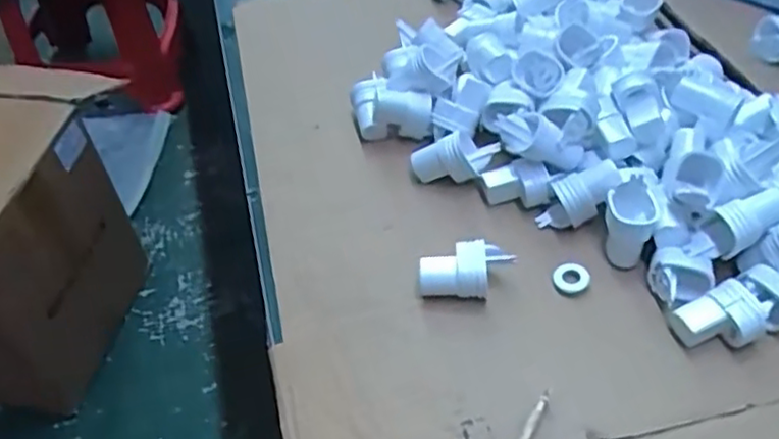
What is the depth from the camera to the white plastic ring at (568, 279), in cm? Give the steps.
Opposite edges: (551, 278), (591, 278)
Real size parallel to the image plane ≈ 2.6 cm
Apparent size = 591 - 551 = 40 px
Focal length ≈ 680 px
Distance = focal length * real size / apparent size = 680 * 2.6 / 40 = 44.2 cm
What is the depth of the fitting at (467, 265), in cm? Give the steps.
Opposite edges: (421, 257), (513, 261)
Real size parallel to the image plane ≈ 5.9 cm
Apparent size = sqrt((513 - 421)^2 + (261 - 257)^2) = 92 px
Distance = focal length * real size / apparent size = 680 * 5.9 / 92 = 43.6 cm
